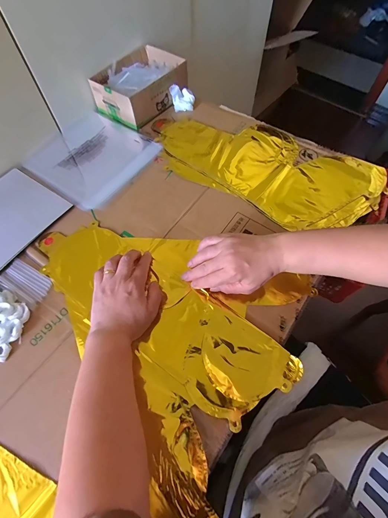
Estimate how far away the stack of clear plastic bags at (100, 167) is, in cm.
55.4
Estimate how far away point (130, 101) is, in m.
0.570
